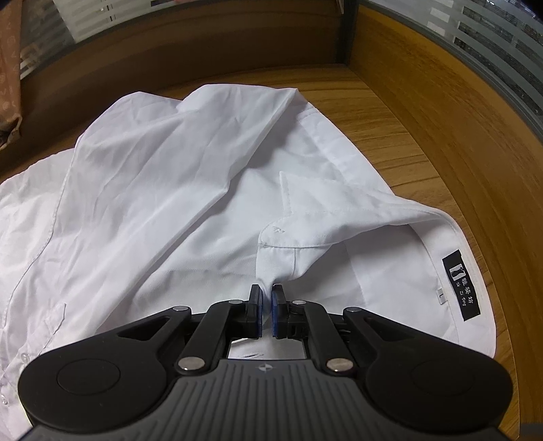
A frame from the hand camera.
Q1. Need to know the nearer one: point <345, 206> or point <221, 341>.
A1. point <221, 341>

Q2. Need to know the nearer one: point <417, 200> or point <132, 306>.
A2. point <132, 306>

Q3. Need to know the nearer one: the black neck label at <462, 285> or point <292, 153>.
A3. the black neck label at <462, 285>

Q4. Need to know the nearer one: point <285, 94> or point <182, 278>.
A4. point <182, 278>

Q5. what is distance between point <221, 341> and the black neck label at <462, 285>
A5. around 18.5 centimetres

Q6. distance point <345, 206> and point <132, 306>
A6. around 16.9 centimetres

